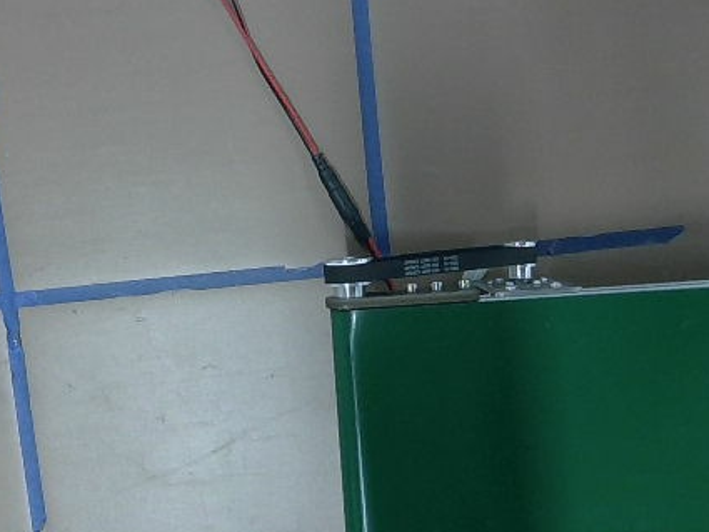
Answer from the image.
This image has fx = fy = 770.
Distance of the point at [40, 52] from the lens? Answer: Looks like 47.1 centimetres.
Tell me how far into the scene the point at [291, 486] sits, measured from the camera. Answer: That's 50.6 centimetres.
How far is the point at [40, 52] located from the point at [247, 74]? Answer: ~12.9 centimetres
